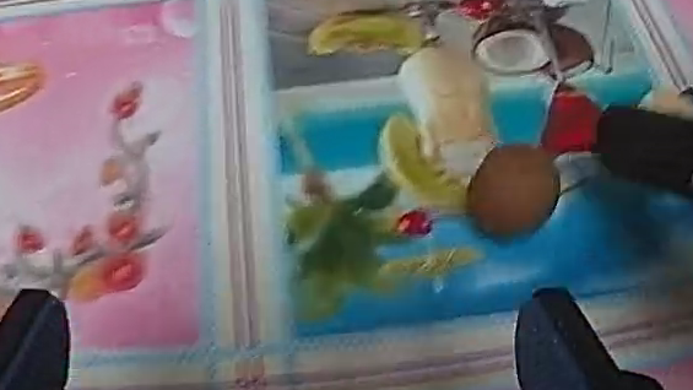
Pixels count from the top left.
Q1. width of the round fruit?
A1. Maybe 24 millimetres.

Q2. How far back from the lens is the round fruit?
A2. Approximately 179 millimetres.

